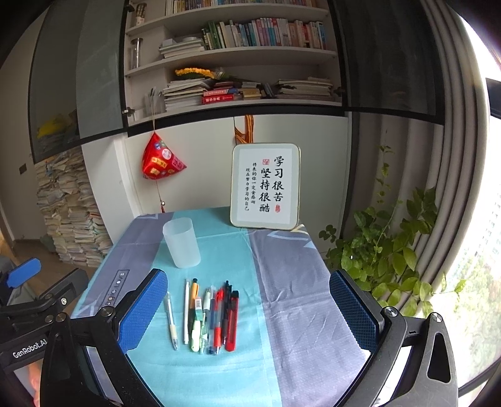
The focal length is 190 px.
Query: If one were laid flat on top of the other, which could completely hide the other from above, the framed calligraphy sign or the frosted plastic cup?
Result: the framed calligraphy sign
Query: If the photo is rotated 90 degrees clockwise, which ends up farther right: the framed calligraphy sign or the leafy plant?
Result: the framed calligraphy sign
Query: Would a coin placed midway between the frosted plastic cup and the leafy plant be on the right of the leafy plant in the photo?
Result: no
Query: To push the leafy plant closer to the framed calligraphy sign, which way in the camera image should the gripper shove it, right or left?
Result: left
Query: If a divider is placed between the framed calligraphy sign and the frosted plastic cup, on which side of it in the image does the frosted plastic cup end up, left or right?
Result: left
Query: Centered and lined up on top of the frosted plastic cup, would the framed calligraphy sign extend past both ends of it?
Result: yes
